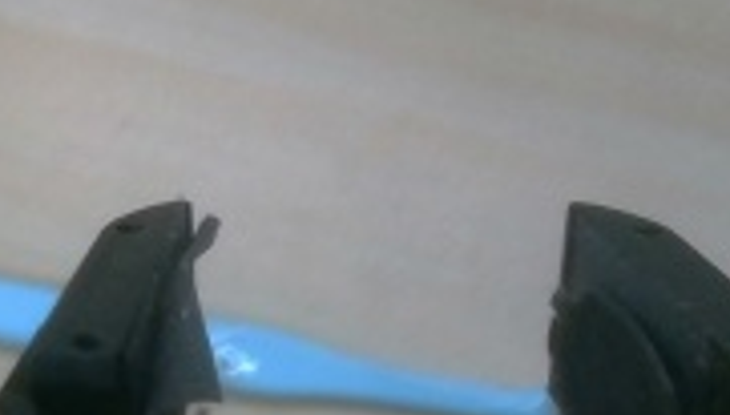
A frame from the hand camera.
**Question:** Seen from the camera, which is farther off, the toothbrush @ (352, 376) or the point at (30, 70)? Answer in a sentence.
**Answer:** I'd go with the point at (30, 70).

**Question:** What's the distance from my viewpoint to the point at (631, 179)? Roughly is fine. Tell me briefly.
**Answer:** Looks like 170 millimetres.

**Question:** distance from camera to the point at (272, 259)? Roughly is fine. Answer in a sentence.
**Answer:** It's about 177 millimetres away.

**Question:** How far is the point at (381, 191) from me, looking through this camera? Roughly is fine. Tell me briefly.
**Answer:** Around 177 millimetres.

